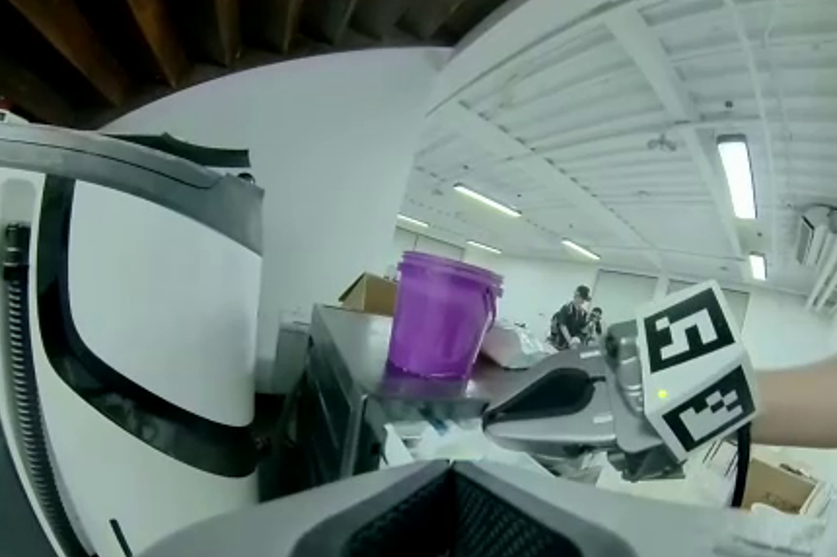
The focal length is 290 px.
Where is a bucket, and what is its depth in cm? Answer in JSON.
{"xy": [444, 318], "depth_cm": 39.8}
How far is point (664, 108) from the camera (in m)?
1.522
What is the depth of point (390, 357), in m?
0.435
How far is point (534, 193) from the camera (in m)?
3.775
